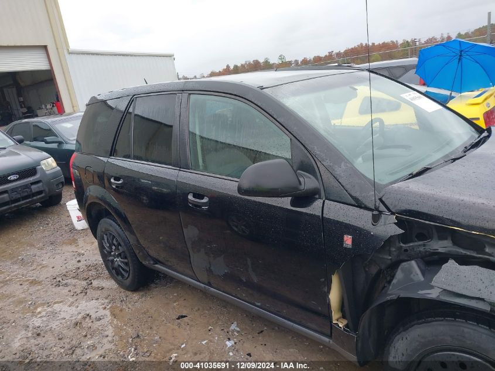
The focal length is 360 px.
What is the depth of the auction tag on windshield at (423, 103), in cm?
256.2
